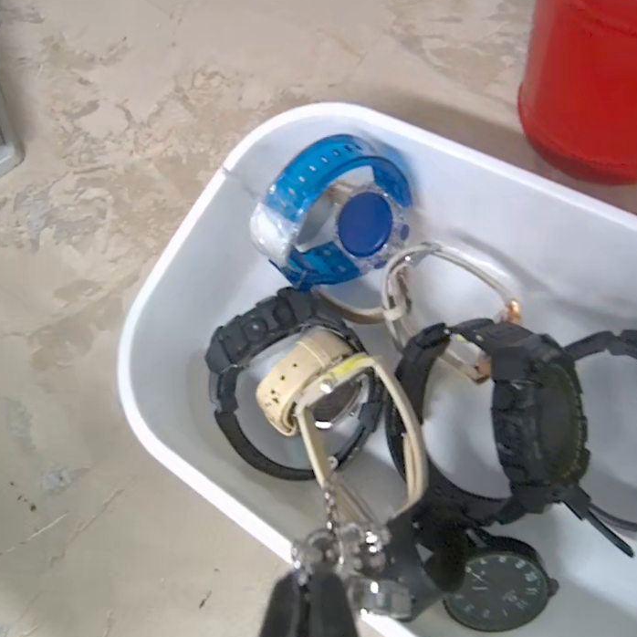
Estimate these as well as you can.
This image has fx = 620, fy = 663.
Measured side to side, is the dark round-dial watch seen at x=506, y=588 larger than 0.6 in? Yes
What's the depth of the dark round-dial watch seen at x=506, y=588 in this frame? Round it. 23 cm or so.
